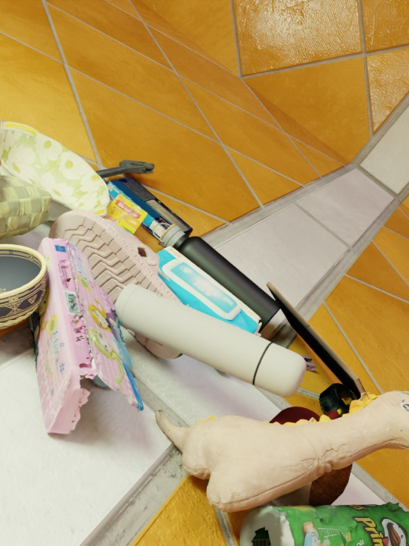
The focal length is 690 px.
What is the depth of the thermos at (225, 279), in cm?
108.0
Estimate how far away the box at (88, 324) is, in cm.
73.8
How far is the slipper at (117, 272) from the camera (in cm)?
88.7
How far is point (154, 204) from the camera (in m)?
1.16
